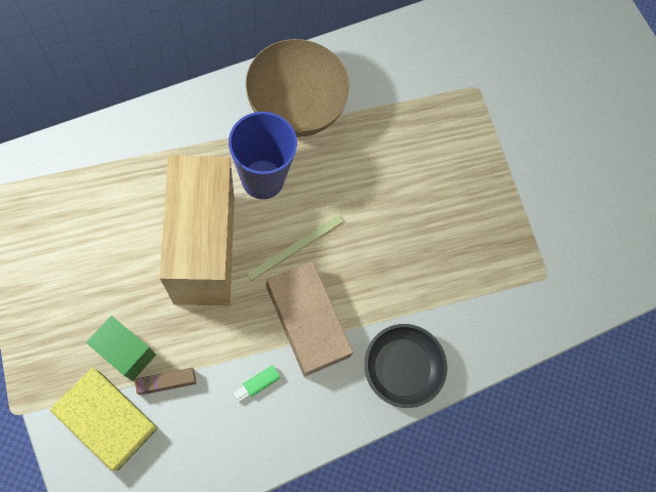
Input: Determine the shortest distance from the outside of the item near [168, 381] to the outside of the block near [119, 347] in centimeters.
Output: 0.4
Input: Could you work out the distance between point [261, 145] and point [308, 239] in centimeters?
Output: 12.9
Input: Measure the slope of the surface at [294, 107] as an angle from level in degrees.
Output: 0
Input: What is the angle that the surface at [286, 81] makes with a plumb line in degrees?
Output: 43
